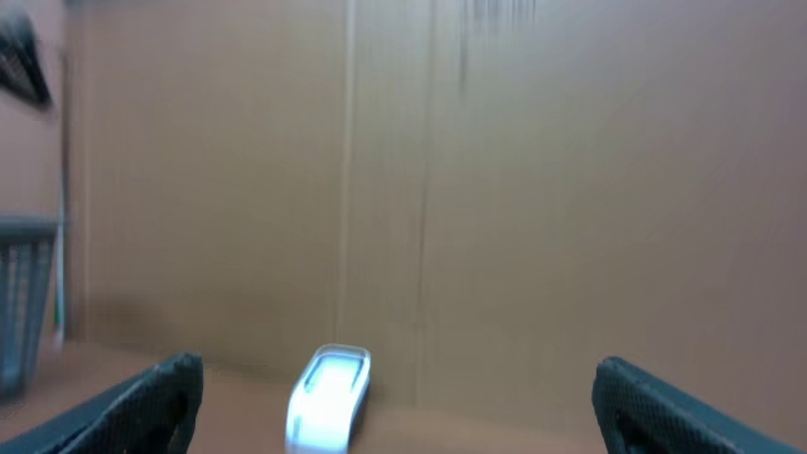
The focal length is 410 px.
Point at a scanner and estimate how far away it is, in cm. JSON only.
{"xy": [332, 397], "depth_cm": 54.7}
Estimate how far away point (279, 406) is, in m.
0.651
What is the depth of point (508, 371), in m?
0.626
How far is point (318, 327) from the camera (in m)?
0.726
